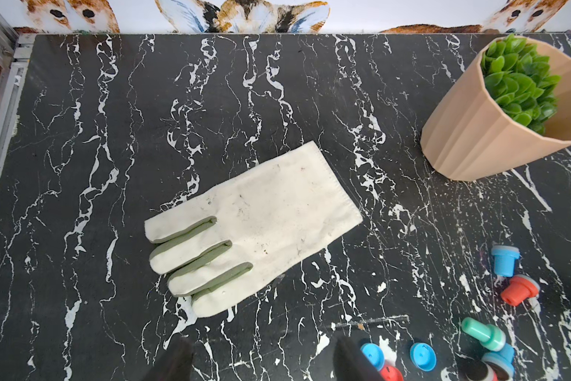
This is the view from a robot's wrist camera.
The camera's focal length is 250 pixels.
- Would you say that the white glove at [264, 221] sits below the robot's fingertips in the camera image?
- No.
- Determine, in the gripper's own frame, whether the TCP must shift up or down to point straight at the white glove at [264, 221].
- Move down.
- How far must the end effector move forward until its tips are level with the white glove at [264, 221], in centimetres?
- About 21.2 centimetres along the axis.
